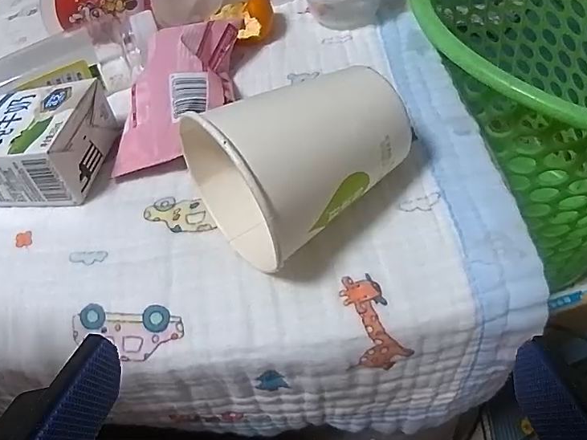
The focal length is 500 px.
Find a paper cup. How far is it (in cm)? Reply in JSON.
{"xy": [297, 164], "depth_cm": 18.2}
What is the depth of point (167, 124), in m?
0.265
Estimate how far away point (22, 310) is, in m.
0.211
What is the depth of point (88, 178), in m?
0.256
